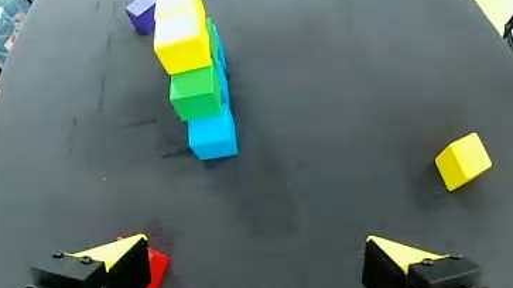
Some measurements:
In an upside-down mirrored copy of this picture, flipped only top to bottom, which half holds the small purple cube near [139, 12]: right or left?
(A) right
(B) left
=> (B) left
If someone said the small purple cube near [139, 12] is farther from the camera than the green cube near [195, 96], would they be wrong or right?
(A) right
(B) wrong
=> (A) right
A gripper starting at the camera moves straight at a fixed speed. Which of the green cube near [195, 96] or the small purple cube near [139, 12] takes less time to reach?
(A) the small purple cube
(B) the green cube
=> (B) the green cube
